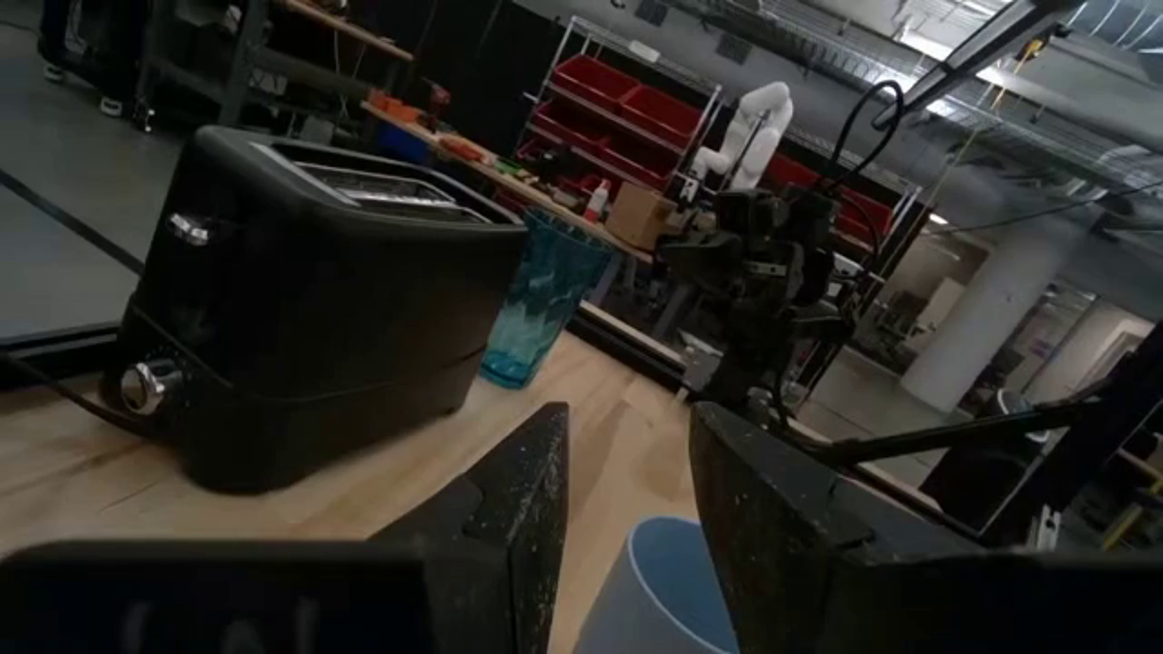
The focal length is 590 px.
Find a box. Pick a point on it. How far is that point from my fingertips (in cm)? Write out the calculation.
Where the fingertips would meet: pixel (639, 435), depth ≈ 11.0 cm
Box: pixel (636, 224), depth ≈ 275.0 cm
Ahead = object depth - fingertip depth = 275.0 - 11.0 = 264.0 cm
Right of the fingertips ≈ 23.1 cm
Down from the fingertips ≈ -52.4 cm
Distance = sqrt(ahead^2 + right^2 + down^2) = sqrt(264.0^2 + 23.1^2 + (-52.4)^2) = 270.1 cm
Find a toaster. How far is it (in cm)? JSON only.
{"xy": [317, 300], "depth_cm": 28.2}
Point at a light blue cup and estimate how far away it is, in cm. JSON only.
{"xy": [660, 607], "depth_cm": 22.1}
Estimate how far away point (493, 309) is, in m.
0.44
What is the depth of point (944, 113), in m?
4.44
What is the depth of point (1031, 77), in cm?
350.8
